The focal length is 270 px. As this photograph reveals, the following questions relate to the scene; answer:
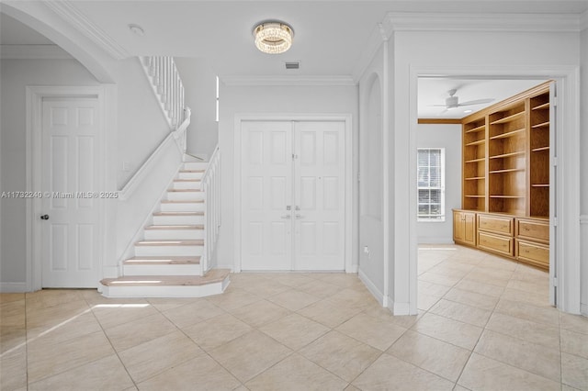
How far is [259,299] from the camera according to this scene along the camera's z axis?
3.06 meters

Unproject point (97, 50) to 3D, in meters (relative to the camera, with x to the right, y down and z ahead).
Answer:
(-2.21, -1.63, 3.03)

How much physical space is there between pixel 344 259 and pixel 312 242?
0.54 m

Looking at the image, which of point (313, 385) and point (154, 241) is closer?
point (313, 385)

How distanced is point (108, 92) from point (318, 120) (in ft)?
9.11

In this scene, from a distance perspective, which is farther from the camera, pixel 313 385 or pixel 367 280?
pixel 367 280

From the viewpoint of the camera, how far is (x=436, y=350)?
2.07m

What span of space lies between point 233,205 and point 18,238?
2592mm

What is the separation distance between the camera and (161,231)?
3809 millimetres

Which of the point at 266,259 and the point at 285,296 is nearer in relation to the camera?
the point at 285,296

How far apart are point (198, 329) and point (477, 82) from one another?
505 cm

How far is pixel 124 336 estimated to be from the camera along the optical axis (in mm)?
2289

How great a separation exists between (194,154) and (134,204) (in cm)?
310

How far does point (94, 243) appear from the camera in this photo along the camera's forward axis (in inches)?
133

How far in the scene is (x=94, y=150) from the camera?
11.1ft

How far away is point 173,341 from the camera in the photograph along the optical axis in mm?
2193

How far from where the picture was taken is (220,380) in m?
1.73

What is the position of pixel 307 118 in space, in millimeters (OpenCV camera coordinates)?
(201, -1156, 4051)

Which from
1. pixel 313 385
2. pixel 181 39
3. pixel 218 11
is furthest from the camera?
pixel 181 39

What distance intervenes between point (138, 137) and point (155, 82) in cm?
108

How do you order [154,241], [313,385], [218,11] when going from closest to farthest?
[313,385], [218,11], [154,241]

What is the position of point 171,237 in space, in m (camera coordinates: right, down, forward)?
(-1.75, 0.60, 3.84)

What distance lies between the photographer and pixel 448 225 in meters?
6.25
